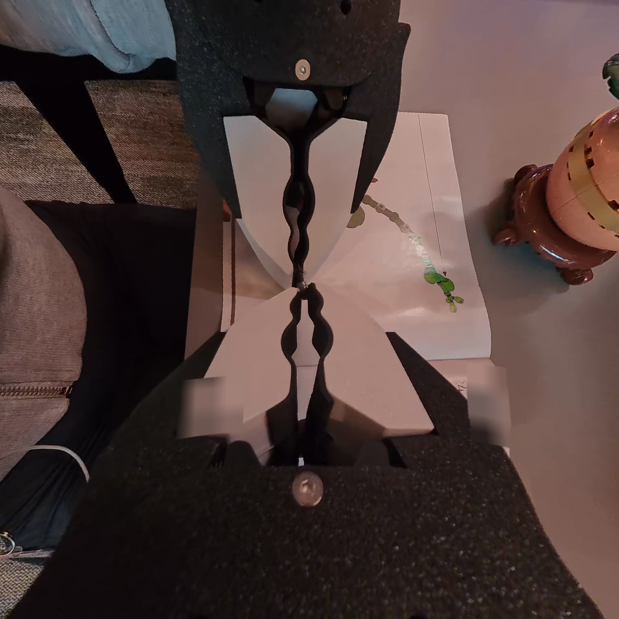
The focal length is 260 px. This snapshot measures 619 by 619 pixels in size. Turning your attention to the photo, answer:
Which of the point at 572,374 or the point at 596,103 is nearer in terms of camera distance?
the point at 572,374

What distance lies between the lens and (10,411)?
163 millimetres

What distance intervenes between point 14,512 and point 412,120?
1.510ft

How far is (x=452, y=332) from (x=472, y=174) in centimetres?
13.0

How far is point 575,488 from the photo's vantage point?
164mm

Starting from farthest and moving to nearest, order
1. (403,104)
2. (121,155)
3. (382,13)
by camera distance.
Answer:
1. (121,155)
2. (403,104)
3. (382,13)

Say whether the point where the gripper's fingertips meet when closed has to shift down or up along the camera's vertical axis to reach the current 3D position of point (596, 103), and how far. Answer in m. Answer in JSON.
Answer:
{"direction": "up", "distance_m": 0.177}

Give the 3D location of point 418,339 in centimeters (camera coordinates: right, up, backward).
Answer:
(7.3, -2.0, -17.4)

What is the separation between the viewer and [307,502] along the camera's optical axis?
0.05 meters

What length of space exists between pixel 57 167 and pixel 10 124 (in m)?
0.24

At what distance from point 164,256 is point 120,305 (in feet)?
0.23

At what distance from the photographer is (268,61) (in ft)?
0.31

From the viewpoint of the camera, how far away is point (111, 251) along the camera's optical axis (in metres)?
0.28

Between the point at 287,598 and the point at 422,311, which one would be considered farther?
the point at 422,311

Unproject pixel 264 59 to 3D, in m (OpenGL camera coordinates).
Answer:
(-0.016, 0.091, -0.094)

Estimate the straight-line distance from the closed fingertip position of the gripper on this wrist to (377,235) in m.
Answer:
0.08

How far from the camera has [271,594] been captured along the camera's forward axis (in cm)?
3.8

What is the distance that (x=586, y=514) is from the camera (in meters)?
0.16

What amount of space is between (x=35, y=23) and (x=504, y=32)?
0.37 m

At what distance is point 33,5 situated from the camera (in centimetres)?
15.1

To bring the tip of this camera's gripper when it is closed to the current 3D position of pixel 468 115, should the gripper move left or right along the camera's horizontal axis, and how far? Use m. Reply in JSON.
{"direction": "right", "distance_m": 0.135}

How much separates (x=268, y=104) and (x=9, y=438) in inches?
10.01

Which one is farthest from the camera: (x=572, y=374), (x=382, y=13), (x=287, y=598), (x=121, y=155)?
(x=121, y=155)

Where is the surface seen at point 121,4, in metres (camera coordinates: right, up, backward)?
(-0.104, 0.169, -0.144)

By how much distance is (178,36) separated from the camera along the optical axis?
8.9 cm

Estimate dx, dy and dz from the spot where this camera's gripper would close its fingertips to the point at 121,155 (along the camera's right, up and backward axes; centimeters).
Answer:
(-67.8, 54.7, -79.5)
